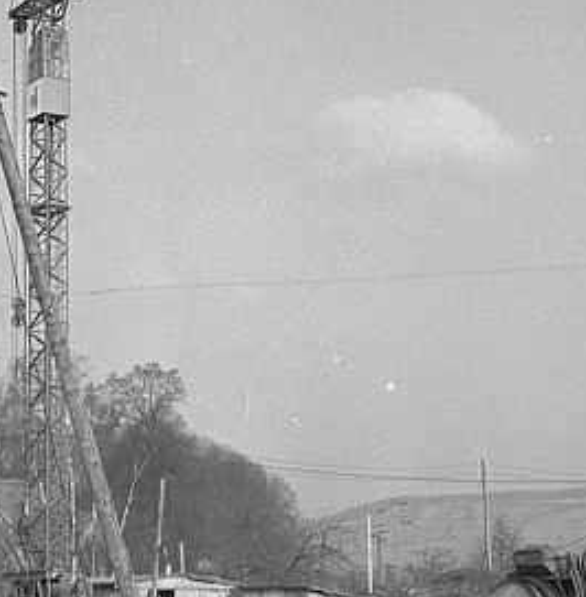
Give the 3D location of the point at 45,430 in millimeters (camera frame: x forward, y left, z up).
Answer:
(46739, 6653, -3550)

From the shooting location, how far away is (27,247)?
68.5ft

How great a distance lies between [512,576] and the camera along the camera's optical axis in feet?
73.0

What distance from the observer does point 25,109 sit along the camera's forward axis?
47.7 m

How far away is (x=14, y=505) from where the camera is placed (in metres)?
65.6

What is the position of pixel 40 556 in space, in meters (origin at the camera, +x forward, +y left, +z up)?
(45.71, 6.64, -6.80)

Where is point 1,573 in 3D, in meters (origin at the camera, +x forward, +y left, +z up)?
(21.41, 3.60, -3.41)

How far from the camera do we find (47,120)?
156 ft

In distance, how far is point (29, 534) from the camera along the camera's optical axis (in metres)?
47.7

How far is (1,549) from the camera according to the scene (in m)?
21.5

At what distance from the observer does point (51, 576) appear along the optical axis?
24.7 m

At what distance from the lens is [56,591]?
83.0 feet
